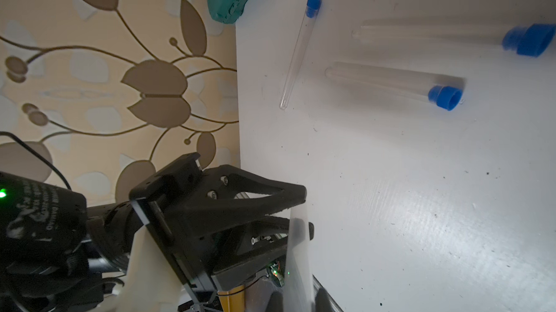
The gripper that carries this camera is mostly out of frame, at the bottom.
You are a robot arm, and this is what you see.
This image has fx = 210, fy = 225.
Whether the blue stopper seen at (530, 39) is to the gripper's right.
yes
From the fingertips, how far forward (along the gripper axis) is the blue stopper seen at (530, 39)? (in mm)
94 mm
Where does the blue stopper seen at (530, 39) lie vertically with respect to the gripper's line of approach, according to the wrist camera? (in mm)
105 mm up
